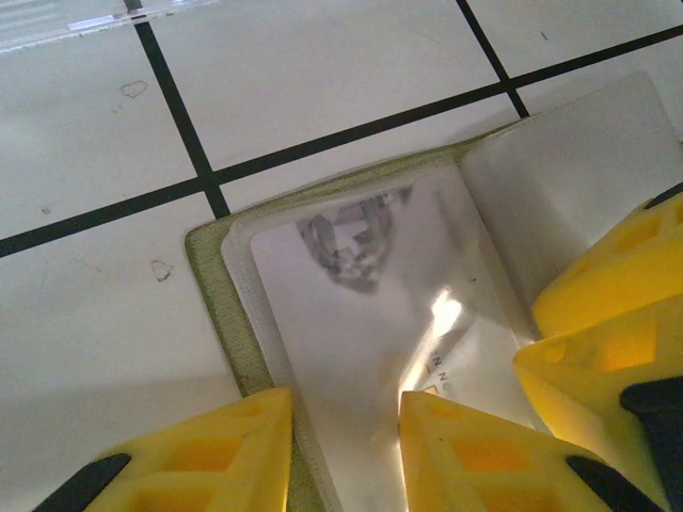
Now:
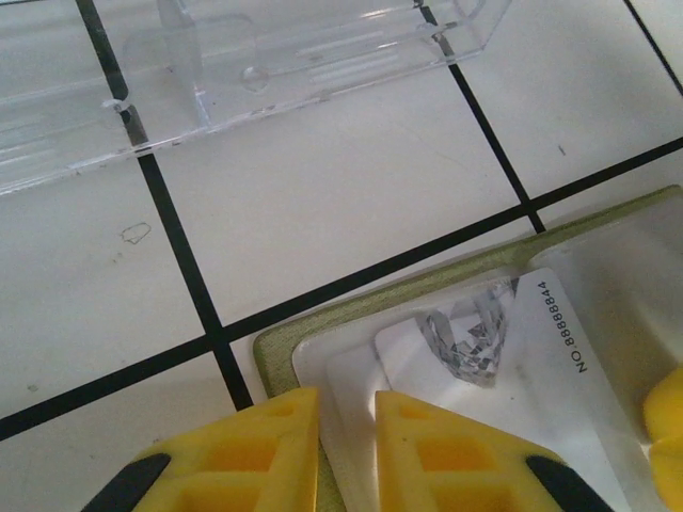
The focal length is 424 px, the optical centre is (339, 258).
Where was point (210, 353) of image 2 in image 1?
[202, 193]
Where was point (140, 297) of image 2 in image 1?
[138, 142]
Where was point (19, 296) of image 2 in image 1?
[32, 135]
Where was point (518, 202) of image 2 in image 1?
[497, 80]
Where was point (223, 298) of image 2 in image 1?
[214, 148]
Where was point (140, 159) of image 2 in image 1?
[136, 26]
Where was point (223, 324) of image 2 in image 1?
[214, 169]
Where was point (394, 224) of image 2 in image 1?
[374, 93]
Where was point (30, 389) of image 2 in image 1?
[44, 212]
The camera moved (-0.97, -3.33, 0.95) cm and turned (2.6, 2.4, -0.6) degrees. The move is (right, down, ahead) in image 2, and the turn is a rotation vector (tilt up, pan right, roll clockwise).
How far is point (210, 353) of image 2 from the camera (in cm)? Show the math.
Match in image 1: (202, 193)
Lens distortion: small
With the camera's turn undone = (202, 193) rotated by (-2.6, -2.4, 0.6) degrees = (184, 210)
Parallax in y = 210 - 353 = -143 px
Pixels from centre = 210 - 258 = -48 px
Depth = (focal length * move down - pixels from centre * move ahead) / parallax = (424 * (-3.33) - (-48) * 0.95) / (-143) = (-1411.92 - (-45.6)) / (-143) = -1366.32 / (-143) = 9.6 cm
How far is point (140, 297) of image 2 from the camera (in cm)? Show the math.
Match in image 1: (138, 142)
Lens distortion: small
With the camera's turn undone = (138, 142) rotated by (-2.6, -2.4, 0.6) degrees = (119, 158)
Parallax in y = 158 - 297 = -139 px
Pixels from centre = 158 - 258 = -100 px
Depth = (focal length * move down - pixels from centre * move ahead) / parallax = (424 * (-3.33) - (-100) * 0.95) / (-139) = (-1411.92 - (-95)) / (-139) = -1316.92 / (-139) = 9.5 cm
